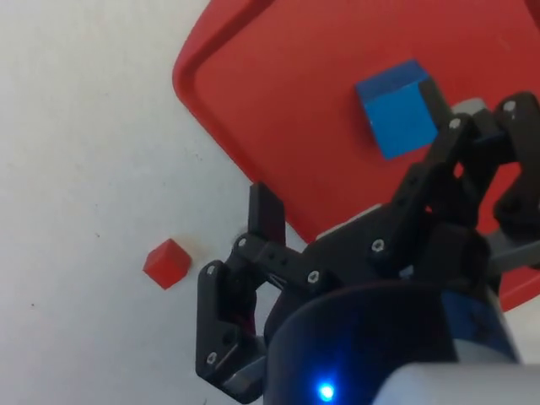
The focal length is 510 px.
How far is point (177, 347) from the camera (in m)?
0.556
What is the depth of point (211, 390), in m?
0.589
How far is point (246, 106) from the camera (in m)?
0.419
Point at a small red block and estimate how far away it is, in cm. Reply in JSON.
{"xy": [167, 262], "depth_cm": 46.5}
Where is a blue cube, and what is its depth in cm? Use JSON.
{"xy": [398, 109], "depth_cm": 37.0}
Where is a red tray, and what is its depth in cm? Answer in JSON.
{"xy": [278, 110], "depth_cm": 42.1}
